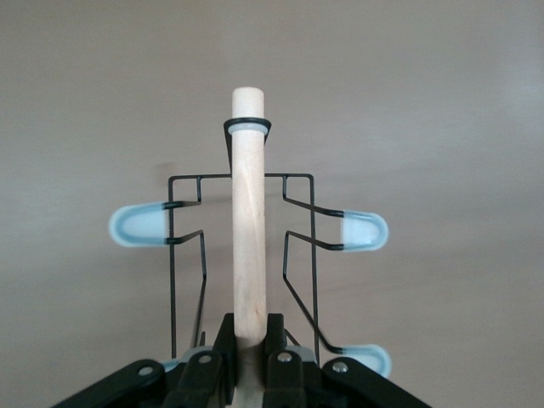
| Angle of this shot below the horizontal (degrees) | 89 |
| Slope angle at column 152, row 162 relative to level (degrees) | 0 |
